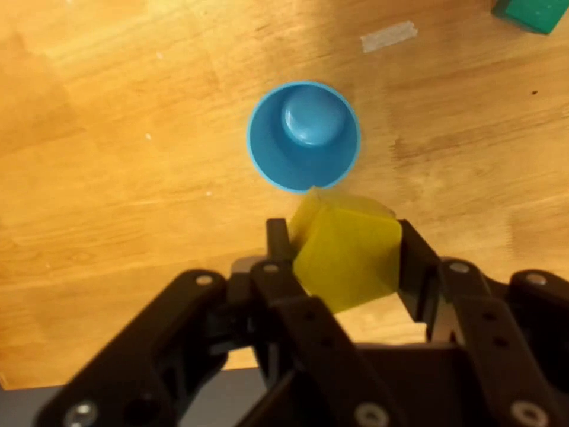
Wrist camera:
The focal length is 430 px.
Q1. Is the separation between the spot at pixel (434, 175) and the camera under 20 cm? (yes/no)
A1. no

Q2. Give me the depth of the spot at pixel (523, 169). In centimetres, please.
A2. Looks like 36.1 cm.

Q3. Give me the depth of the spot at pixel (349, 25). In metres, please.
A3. It's roughly 0.341 m from the lens.

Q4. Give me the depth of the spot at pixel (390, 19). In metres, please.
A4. Roughly 0.335 m.

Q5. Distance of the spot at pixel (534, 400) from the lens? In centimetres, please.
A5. Somewhere near 7.2 cm.

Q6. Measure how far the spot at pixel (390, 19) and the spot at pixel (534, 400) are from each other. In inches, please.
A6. Somewhere around 12.6 in.

